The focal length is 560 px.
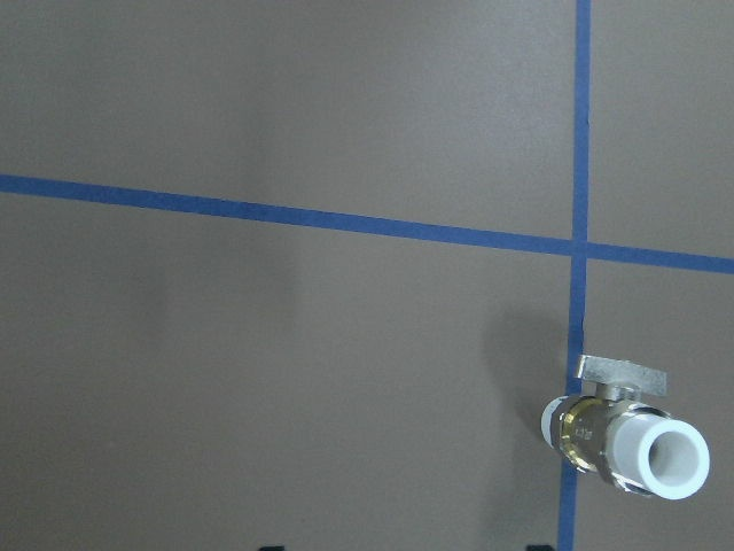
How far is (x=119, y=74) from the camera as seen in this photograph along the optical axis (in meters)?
0.331

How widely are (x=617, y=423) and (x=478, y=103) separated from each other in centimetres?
20.9

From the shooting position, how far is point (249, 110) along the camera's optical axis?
337 millimetres

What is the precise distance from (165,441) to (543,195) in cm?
26.4

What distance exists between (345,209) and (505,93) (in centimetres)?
12.7

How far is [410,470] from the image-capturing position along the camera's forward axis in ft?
1.062

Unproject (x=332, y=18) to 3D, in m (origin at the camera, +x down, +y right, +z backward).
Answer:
(-0.160, -0.052, -0.350)

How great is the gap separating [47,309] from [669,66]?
1.359 feet

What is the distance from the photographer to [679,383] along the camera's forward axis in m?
0.351

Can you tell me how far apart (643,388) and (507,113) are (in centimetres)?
18.6

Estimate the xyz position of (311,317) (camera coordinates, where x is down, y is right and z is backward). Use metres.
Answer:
(0.025, -0.061, -0.327)

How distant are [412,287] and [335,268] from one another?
0.154 feet

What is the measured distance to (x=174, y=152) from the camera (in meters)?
0.329

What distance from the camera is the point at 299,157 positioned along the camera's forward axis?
337 mm

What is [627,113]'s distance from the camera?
0.369 metres

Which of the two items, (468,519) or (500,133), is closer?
(468,519)

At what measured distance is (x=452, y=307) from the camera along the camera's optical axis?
0.338 metres

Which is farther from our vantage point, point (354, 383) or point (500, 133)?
point (500, 133)

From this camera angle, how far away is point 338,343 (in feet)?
1.073

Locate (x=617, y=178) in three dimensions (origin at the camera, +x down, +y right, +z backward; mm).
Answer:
(-62, 130, -362)

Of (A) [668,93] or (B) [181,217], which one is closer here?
(B) [181,217]
